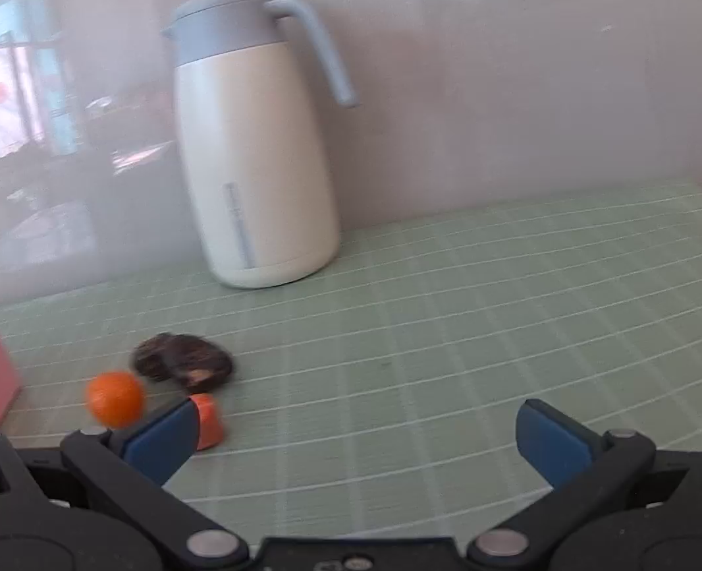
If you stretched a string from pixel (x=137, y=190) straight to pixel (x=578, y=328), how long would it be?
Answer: ~0.468 meters
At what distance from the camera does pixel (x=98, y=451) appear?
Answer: ~0.077 meters
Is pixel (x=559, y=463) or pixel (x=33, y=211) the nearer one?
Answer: pixel (x=559, y=463)
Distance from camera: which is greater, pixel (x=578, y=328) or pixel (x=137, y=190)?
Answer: pixel (x=137, y=190)
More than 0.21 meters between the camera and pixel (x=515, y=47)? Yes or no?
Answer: yes
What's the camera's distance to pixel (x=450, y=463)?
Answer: ~0.225 meters
